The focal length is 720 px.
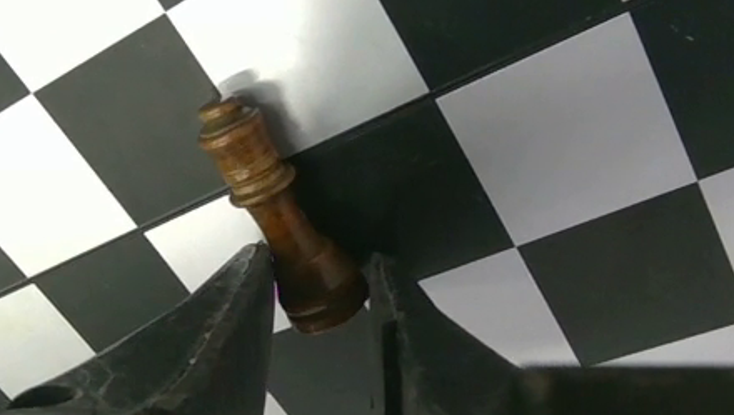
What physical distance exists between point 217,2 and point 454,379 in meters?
0.080

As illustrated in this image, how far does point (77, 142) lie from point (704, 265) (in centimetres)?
12.8

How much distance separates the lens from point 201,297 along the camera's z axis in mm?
113

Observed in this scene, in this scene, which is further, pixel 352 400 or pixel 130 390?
pixel 352 400

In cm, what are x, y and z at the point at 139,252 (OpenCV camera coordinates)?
(-5.1, 1.0, 15.9)

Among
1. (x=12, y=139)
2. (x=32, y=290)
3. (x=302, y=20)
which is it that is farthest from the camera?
(x=32, y=290)

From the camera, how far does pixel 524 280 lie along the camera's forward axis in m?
0.149

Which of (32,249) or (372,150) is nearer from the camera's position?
(372,150)

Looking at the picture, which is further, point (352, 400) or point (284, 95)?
point (352, 400)

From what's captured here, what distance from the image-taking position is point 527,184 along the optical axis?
13.7 cm

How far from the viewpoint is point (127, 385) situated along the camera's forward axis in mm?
78

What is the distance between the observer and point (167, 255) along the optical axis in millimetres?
158

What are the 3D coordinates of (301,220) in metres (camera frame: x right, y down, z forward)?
(-0.013, 0.003, 0.142)

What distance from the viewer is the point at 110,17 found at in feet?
0.426

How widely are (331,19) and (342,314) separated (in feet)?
0.195

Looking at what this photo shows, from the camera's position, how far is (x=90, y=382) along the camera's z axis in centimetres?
7.9

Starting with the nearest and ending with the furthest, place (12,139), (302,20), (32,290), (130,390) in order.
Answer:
1. (130,390)
2. (302,20)
3. (12,139)
4. (32,290)

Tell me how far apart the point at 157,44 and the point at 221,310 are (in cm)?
5.6

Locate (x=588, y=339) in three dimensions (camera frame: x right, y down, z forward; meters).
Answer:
(0.047, 0.028, 0.155)

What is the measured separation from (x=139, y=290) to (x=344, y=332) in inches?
1.91

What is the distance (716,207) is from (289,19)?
86 mm

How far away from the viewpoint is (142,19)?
5.09 inches

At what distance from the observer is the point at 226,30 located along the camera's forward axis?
0.128 meters
